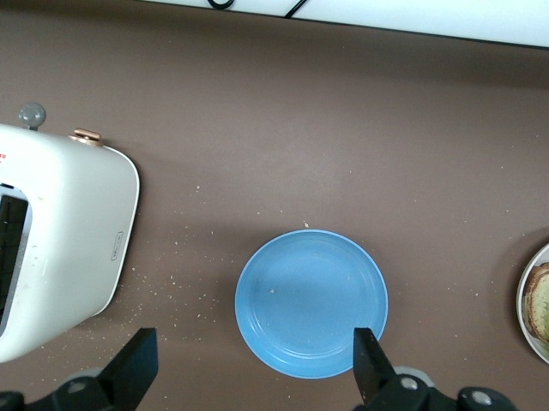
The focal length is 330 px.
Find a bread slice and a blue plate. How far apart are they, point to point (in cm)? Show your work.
Bread slice: pixel (536, 299), depth ≈ 42.5 cm
Blue plate: pixel (311, 286), depth ≈ 44.7 cm
Offset in the image plane ≈ 28.9 cm
Depth offset = 44.7 - 42.5 = 2.2 cm
Straight-line distance = √(offset in the image plane² + depth offset²) = √(28.9² + 2.2²) = 29.0 cm
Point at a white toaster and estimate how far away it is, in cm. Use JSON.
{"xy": [69, 188], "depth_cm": 30.4}
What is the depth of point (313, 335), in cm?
45.0
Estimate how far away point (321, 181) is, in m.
0.448
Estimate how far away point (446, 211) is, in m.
0.447
